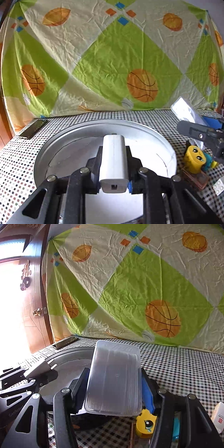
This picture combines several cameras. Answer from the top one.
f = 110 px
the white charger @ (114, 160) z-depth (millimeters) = 85
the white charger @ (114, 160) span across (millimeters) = 21
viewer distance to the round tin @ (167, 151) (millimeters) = 195
